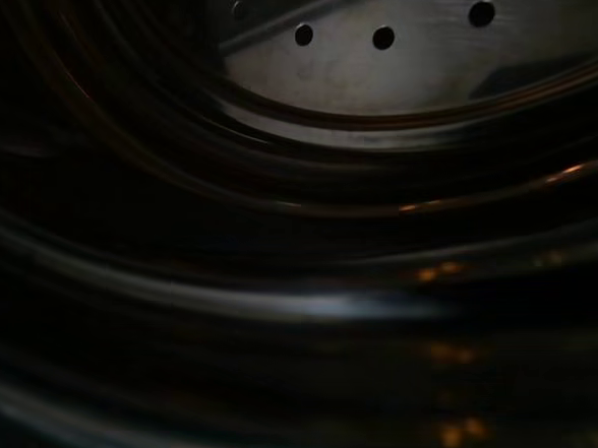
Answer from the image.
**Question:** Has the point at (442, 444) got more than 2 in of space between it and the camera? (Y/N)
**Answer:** Y

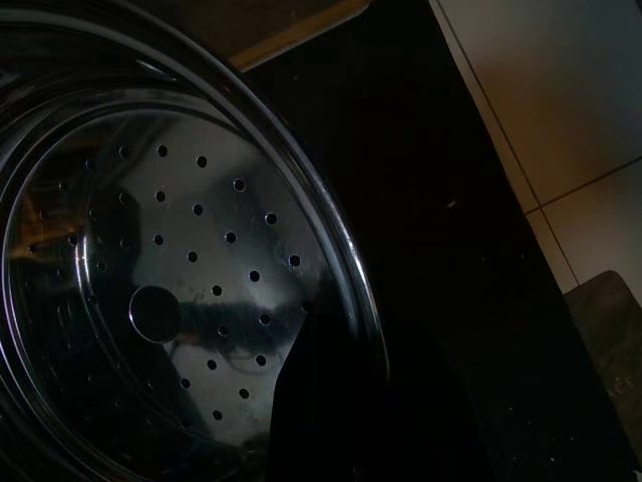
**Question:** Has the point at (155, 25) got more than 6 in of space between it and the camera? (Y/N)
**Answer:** N

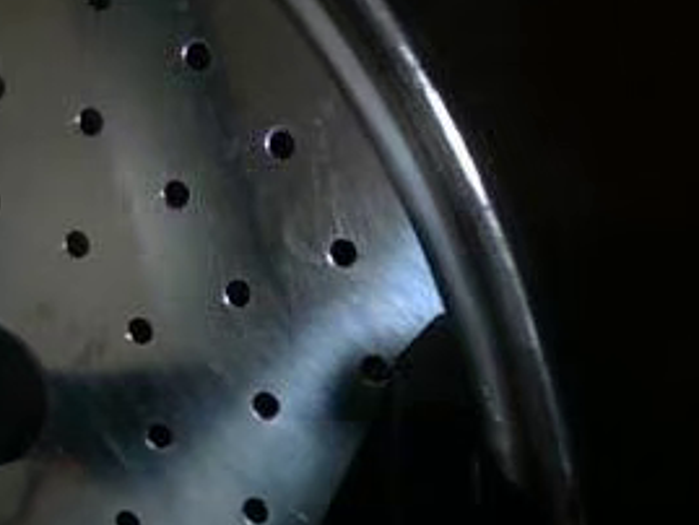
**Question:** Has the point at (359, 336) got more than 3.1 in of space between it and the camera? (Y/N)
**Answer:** Y

